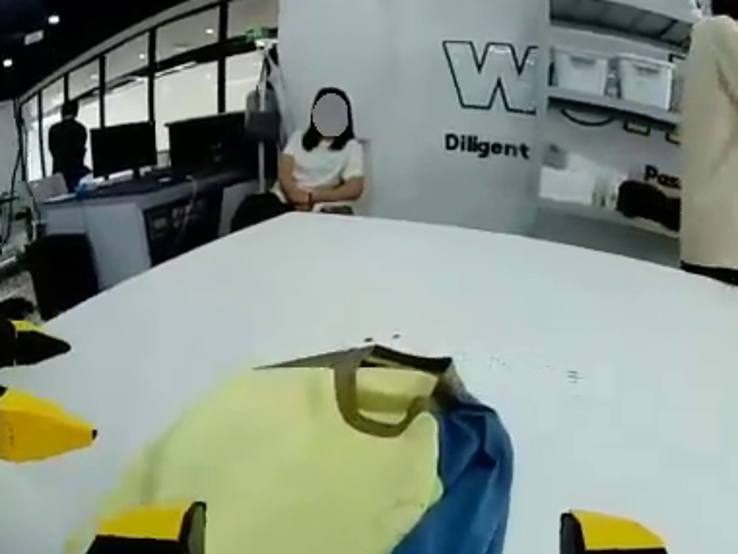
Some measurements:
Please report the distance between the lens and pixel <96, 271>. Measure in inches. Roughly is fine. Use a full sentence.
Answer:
Pixel <96, 271> sits 82 inches from the camera.
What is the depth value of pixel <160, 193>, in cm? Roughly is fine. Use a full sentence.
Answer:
The estimated depth of pixel <160, 193> from the camera is 194 centimeters.
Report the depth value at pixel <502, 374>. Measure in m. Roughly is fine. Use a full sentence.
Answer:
The estimated depth of pixel <502, 374> from the camera is 0.39 meters.
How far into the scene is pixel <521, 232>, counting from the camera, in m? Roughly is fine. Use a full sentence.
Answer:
From the lens, pixel <521, 232> is about 2.47 meters away.
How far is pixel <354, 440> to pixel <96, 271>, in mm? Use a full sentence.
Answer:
The distance from pixel <354, 440> to pixel <96, 271> is 2418 millimeters.
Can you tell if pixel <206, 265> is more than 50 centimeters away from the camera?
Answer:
yes
